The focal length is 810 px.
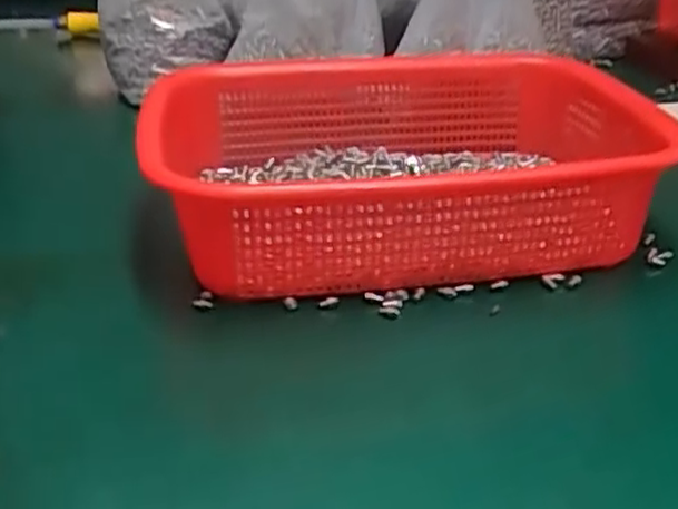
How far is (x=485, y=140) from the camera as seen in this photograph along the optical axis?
584mm

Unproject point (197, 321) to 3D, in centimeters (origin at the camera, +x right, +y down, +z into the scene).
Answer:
(-7.2, 3.4, 41.7)

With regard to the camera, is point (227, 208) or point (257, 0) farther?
point (257, 0)

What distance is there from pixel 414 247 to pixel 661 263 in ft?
0.49

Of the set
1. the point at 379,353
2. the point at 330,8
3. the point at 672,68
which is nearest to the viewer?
the point at 379,353

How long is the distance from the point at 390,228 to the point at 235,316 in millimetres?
93

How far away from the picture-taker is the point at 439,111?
1.848 ft

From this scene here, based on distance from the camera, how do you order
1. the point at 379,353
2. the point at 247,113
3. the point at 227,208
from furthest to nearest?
the point at 247,113, the point at 379,353, the point at 227,208

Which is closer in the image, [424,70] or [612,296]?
[612,296]

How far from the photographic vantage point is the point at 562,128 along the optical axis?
1.834 feet

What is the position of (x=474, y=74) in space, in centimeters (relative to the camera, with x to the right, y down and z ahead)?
(9.4, -12.5, 55.9)

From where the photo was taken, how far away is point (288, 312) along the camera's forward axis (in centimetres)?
41.4

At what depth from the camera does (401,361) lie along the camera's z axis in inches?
16.26

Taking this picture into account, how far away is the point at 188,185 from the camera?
0.37 m

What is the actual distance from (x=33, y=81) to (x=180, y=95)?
1.934 feet

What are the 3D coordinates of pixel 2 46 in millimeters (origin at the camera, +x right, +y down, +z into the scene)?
(-407, -252, 1021)

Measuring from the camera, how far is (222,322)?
41.5 cm

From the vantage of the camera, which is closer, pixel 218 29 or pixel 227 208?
pixel 227 208

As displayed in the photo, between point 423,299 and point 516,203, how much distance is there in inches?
2.73

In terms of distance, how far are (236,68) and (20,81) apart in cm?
60.0

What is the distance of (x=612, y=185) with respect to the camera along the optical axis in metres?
0.40

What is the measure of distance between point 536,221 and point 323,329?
0.12 meters

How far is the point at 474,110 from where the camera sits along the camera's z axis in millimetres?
566
